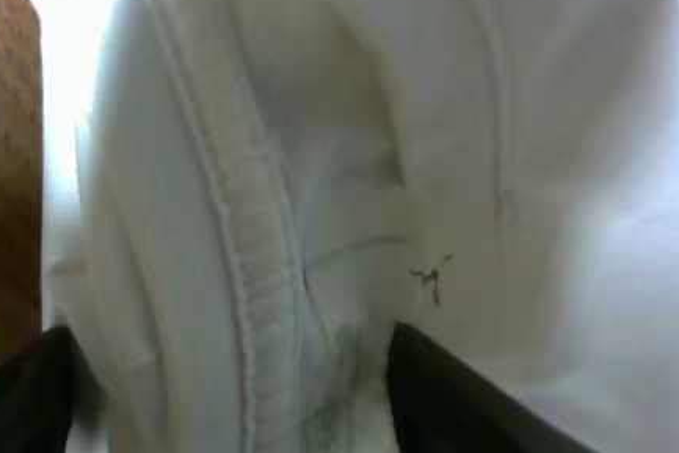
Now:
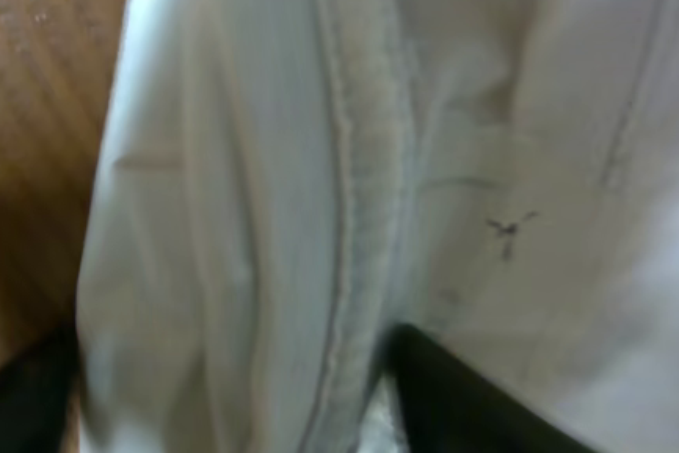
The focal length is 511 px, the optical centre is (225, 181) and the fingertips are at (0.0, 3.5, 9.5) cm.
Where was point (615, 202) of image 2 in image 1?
[514, 234]
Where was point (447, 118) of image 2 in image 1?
[335, 191]
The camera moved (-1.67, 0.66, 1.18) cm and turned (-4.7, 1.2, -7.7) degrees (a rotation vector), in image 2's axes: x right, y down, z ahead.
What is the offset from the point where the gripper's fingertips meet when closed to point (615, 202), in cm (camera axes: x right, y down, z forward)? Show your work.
In image 1: (514, 234)
Lens distortion: small
Without the rotation = (514, 234) rotated by (4.7, -1.2, 7.7) degrees = (491, 228)
Parallax in x = 491 - 615 = -124 px
Pixels from centre = 491 - 225 = 266 px
Depth = (focal length * move right - pixels from centre * move ahead) / parallax = (511 * (-1.67) - 266 * 1.18) / (-124) = (-853.37 - 313.88) / (-124) = -1167.25 / (-124) = 9.4 cm
Right of the camera = (x - centre x) * depth / focal length = (615 - 225) * 9.4 / 511 = 7.2 cm
Down from the camera = (y - centre y) * depth / focal length = (202 - 181) * 9.4 / 511 = 0.4 cm
From the fingertips = (right, down, depth) - fingertips = (7.2, 0.4, 9.4) - (0.0, 3.5, 9.5) = (7.2, -3.1, -0.1) cm
Would closing now pinch that exact spot? no
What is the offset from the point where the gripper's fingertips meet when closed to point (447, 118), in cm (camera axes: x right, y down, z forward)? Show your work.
In image 1: (335, 191)
Lens distortion: small
Without the rotation = (335, 191) rotated by (4.7, -1.2, 7.7) degrees = (324, 163)
Parallax in x = 324 - 447 = -123 px
Pixels from centre = 324 - 225 = 99 px
Depth = (focal length * move right - pixels from centre * move ahead) / parallax = (511 * (-1.67) - 99 * 1.18) / (-123) = (-853.37 - 116.82) / (-123) = -970.19 / (-123) = 7.9 cm
Right of the camera = (x - centre x) * depth / focal length = (447 - 225) * 7.9 / 511 = 3.4 cm
Down from the camera = (y - centre y) * depth / focal length = (118 - 181) * 7.9 / 511 = -1.0 cm
From the fingertips = (right, down, depth) - fingertips = (3.4, -1.0, 7.9) - (0.0, 3.5, 9.5) = (3.4, -4.5, -1.6) cm
Would closing now pinch that exact spot? no
